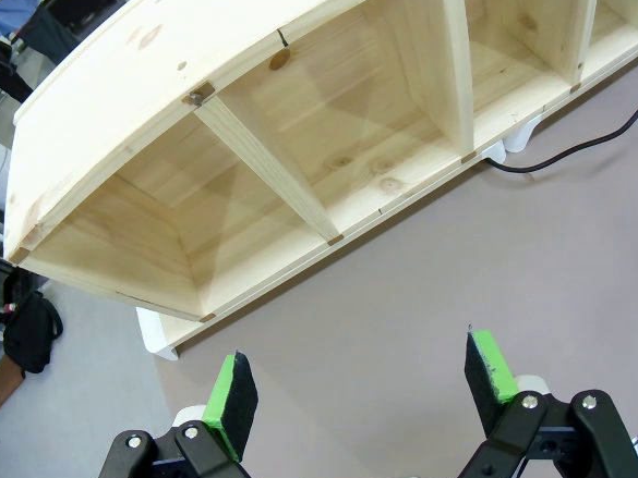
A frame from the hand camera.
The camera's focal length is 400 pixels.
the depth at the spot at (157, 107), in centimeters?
22.5 centimeters

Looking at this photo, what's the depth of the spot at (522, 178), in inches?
18.3 inches

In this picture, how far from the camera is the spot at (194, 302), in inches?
19.0 inches

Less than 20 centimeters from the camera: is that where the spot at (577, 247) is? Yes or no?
No

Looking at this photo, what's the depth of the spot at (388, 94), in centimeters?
49.8 centimeters

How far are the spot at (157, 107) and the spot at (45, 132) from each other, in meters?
0.154 meters

